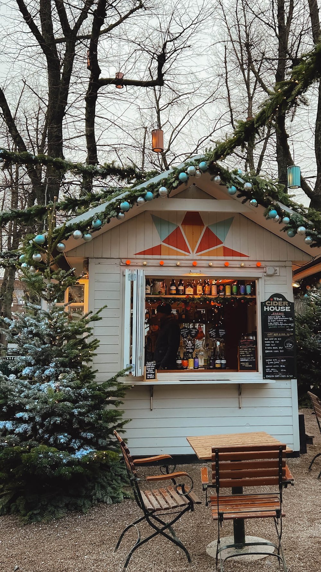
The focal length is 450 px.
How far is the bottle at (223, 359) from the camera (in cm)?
737.5
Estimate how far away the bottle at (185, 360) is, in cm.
727.7
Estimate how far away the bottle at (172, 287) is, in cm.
714.1
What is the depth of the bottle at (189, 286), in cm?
716.0
